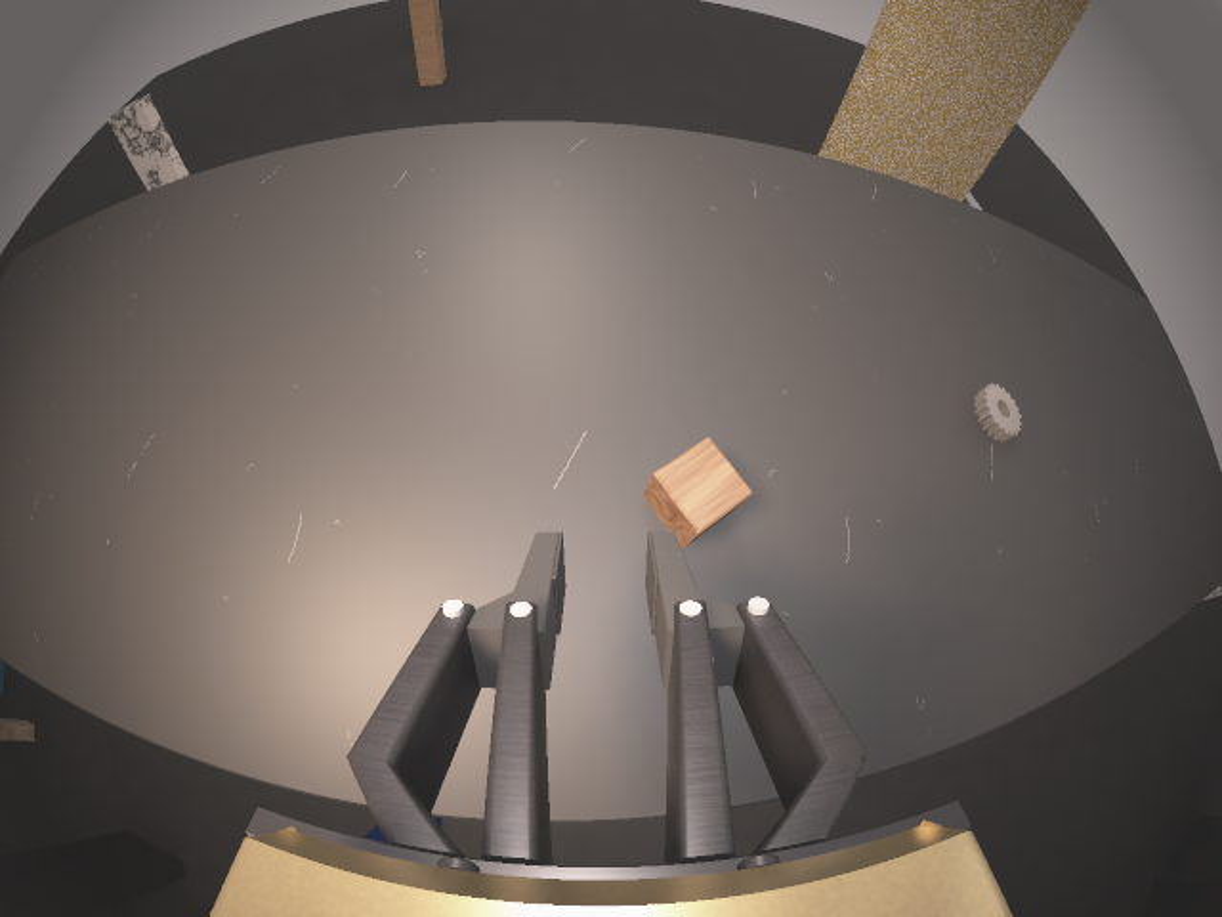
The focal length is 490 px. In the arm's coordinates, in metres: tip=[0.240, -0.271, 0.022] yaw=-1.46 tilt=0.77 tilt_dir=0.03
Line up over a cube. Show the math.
Cube: pixel (695, 491)
Where the gripper would land if it went straight down: (589, 595)
Error right in the image ≈ 0.044 m
Error up in the image ≈ 0.041 m
Image right, in the arm's axes = (cos(yaw), sin(yaw)) = (cos(-1.46), sin(-1.46)) = (0.111, -0.994)
Image up, in the arm's axes = (-sin(yaw), cos(yaw)) = (0.994, 0.111)
Move = error right * image right + error up * image up = 0.044 * (0.111, -0.994) + 0.041 * (0.994, 0.111) = (0.046, -0.039) m
Target = tip + move = (0.240, -0.271) + (0.046, -0.039) = (0.286, -0.310) m
Length of the move = sqrt(0.046^2 + (-0.039)^2) = 0.060 m
Lined up before moving (within 0.02 m)? 0.060 >= 0.02, so no
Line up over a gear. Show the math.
Gear: pixel (991, 415)
Where the gripper would land if it went straight down: (589, 595)
Error right in the image ≈ 0.284 m
Error up in the image ≈ 0.106 m
Image right, in the arm's axes = (cos(yaw), sin(yaw)) = (cos(-1.46), sin(-1.46)) = (0.111, -0.994)
Image up, in the arm's axes = (-sin(yaw), cos(yaw)) = (0.994, 0.111)
Move = error right * image right + error up * image up = 0.284 * (0.111, -0.994) + 0.106 * (0.994, 0.111) = (0.137, -0.271) m
Target = tip + move = (0.240, -0.271) + (0.137, -0.271) = (0.377, -0.542) m
Length of the move = sqrt(0.137^2 + (-0.271)^2) = 0.304 m
Lined up before moving (within 0.02 m)? 0.304 >= 0.02, so no
